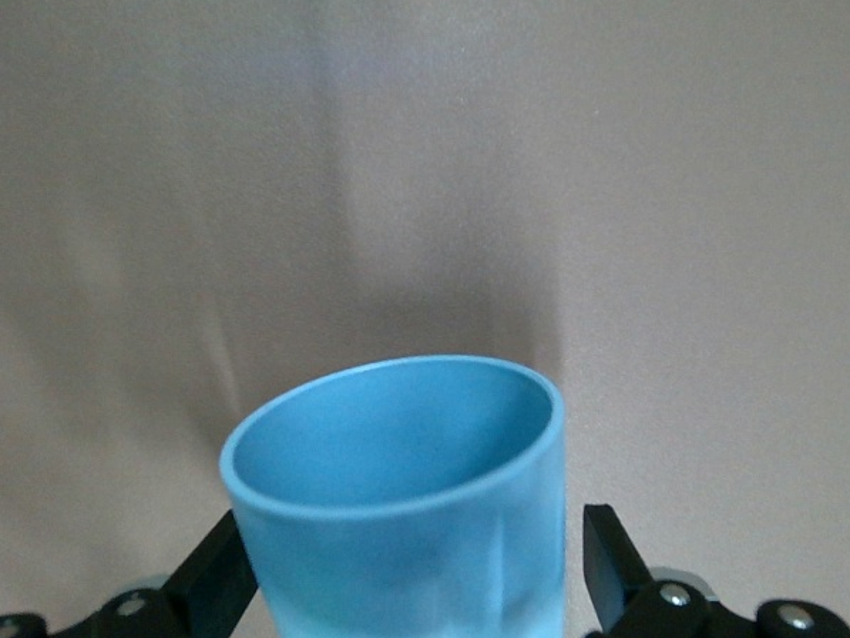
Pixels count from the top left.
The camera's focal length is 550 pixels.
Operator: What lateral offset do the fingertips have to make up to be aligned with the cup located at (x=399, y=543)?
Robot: Left 0.1 centimetres
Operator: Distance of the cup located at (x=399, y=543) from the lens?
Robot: 10.3 centimetres
